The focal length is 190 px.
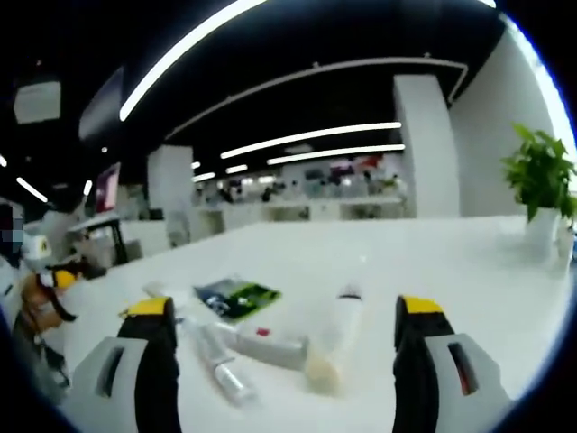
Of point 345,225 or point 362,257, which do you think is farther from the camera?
point 345,225

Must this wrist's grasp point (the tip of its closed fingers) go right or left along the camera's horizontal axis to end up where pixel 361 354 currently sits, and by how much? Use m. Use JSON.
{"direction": "right", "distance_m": 0.074}

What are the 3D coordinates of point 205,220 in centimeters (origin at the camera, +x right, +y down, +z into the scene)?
(-159.6, 8.2, 354.9)

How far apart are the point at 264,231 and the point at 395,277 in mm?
726

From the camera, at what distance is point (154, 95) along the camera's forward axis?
2209mm

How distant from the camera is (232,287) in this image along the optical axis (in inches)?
14.64

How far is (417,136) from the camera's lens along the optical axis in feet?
6.589

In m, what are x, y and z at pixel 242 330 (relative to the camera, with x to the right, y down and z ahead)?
(-0.053, 0.137, 0.197)

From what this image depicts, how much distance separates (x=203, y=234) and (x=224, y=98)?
2.609m

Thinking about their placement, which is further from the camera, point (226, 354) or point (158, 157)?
point (158, 157)

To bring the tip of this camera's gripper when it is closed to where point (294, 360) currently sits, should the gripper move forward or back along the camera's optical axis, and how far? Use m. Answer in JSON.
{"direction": "forward", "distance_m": 0.032}

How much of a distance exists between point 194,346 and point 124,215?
533.2 centimetres

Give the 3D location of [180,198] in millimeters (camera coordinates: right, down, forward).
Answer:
(-2678, -467, 4347)

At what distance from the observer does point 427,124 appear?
188.4 centimetres

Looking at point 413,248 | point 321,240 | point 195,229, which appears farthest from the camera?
point 195,229

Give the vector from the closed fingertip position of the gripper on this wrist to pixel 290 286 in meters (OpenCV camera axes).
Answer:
(-0.002, 0.084, 0.238)

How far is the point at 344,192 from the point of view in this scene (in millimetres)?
3437

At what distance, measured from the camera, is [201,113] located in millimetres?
3086

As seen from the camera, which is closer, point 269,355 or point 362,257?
point 269,355

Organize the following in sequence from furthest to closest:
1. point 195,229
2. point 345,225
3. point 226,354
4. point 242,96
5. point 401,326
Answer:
point 195,229 > point 242,96 > point 345,225 > point 226,354 > point 401,326

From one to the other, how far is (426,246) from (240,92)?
327.3cm

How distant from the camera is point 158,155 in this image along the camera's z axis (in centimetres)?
393.3

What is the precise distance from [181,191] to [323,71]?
13.666 feet

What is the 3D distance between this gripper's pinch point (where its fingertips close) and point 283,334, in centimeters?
10.3

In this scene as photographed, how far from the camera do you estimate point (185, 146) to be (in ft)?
14.785

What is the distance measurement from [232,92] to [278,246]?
3126 mm

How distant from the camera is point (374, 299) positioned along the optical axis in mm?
272
